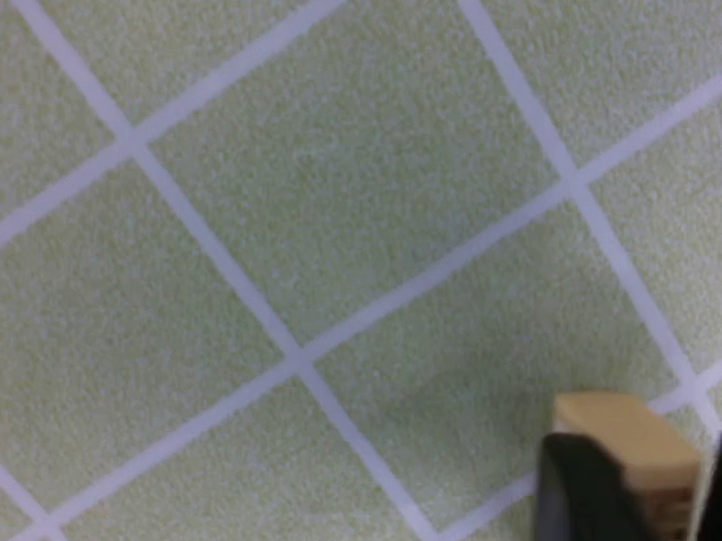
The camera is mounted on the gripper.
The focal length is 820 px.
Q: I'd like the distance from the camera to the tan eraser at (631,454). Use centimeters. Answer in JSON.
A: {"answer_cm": 10.9}
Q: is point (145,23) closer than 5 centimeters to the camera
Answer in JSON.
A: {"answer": false}
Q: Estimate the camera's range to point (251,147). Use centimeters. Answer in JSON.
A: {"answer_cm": 11.3}
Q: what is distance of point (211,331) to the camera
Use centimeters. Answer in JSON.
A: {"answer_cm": 12.0}
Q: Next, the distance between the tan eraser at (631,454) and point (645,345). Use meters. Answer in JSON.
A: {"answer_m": 0.023}
